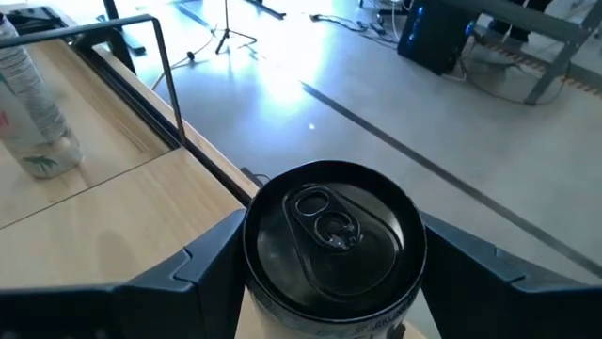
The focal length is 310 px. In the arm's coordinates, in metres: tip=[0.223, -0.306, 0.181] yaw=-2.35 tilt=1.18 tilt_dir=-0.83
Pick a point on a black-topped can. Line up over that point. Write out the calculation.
Black-topped can: at (335, 240)
Where the gripper would land: (336, 221)
Gap right in the picture: about -0.005 m
Gap up in the picture: about -0.020 m
Picture right, in the arm's axes = (cos(yaw), sin(yaw)) = (cos(-2.35), sin(-2.35)) = (-0.703, -0.711)
Picture up, in the arm's axes = (-sin(yaw), cos(yaw)) = (0.711, -0.703)
Move = gap right * picture right + gap up * picture up = -0.005 * (-0.703, -0.711) + (-0.020) * (0.711, -0.703) = (-0.011, 0.018) m
New position = tip + move = (0.223, -0.306) + (-0.011, 0.018) = (0.212, -0.288) m
Length of the move = sqrt((-0.011)^2 + 0.018^2) = 0.021 m
Already lined up (within 0.02 m)? 0.021 >= 0.02, so no
